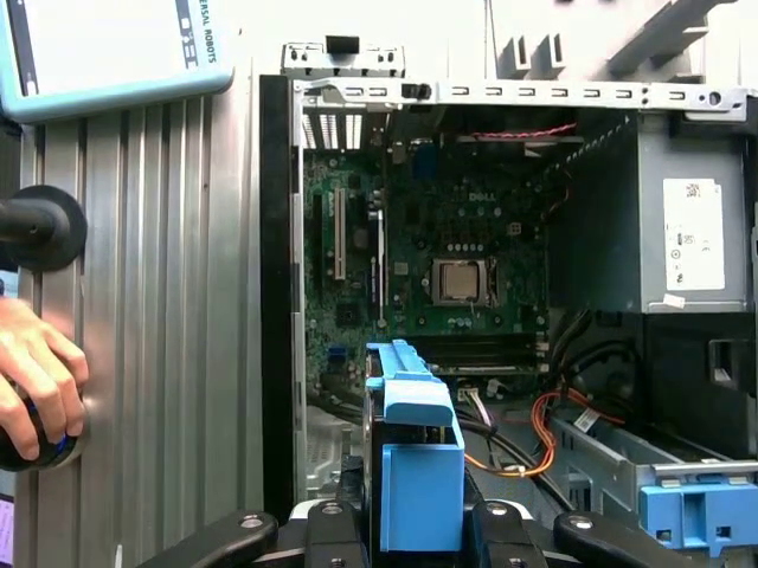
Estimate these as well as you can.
[INFO] the white sticker at pixel (693,210) major axis length (centimeters): 7.7
[INFO] the white sticker at pixel (693,210)/the motherboard closer to camera: white sticker
[INFO] range the motherboard at pixel (424,239) to the white sticker at pixel (693,210) (centimeters): 21.9
